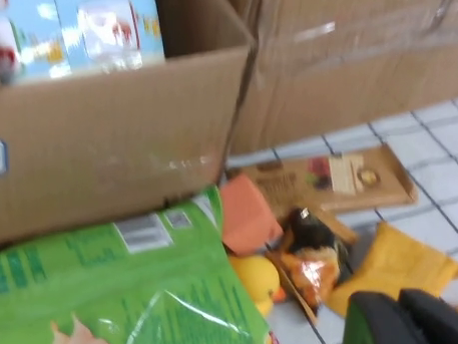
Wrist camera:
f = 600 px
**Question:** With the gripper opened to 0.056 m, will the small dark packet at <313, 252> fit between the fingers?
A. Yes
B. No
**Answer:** A.

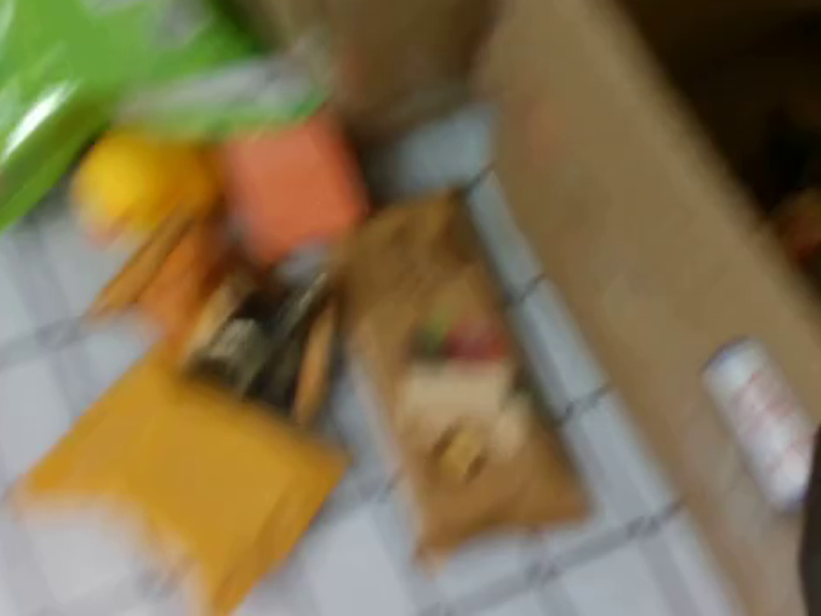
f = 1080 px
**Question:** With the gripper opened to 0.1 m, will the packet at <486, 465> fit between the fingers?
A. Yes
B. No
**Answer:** A.

